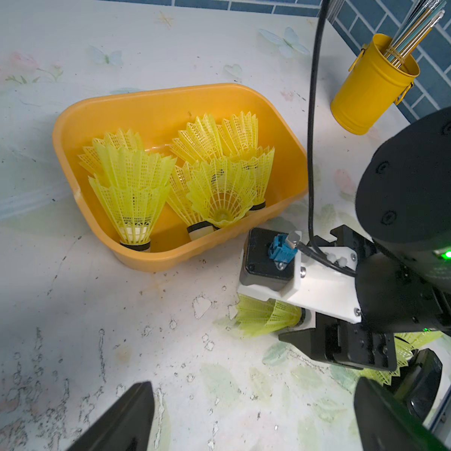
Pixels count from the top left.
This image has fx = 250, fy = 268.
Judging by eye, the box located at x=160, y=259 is 20.2 cm from the camera.
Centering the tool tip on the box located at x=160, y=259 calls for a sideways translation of 7.4 cm to the left.
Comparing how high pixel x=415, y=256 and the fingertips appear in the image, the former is higher.
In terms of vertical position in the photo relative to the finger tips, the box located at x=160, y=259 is further up.
